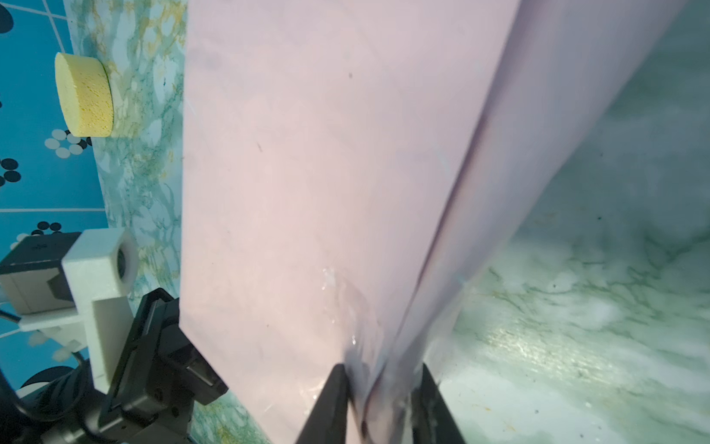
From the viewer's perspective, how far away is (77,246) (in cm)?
16.9

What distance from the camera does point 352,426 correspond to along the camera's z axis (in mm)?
85

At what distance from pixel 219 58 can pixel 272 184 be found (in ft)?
0.133

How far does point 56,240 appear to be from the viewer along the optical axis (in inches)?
6.76

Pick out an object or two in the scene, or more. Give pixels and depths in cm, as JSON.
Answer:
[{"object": "paper", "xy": [321, 141], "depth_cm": 8.2}]

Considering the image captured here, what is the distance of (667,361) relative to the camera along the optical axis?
0.098 meters

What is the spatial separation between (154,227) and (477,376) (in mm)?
424

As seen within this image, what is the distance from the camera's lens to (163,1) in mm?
282

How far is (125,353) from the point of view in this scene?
20.7 cm

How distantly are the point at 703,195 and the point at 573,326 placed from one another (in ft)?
0.205

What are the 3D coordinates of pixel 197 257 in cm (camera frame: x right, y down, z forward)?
(-7.0, 1.5, 13.7)

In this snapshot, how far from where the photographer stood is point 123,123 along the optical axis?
1.344 ft

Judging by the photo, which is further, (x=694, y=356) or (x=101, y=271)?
(x=101, y=271)

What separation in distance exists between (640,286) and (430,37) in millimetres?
114

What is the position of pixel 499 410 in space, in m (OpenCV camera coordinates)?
(0.074, 0.090, 0.143)

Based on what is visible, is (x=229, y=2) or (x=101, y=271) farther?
(x=101, y=271)

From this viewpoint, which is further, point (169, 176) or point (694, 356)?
point (169, 176)

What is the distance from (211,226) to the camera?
12.1 cm
